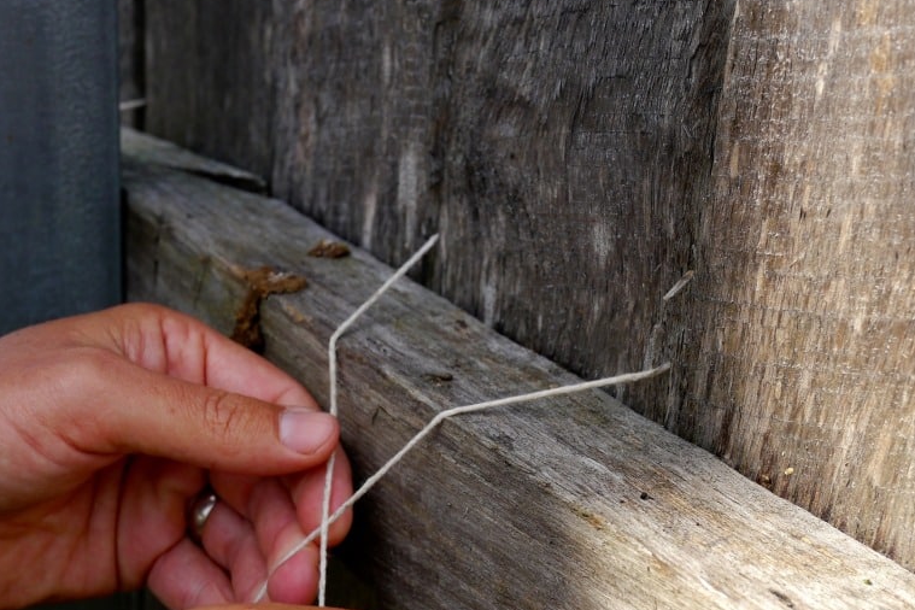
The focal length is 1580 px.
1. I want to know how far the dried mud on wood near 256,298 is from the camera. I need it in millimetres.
511
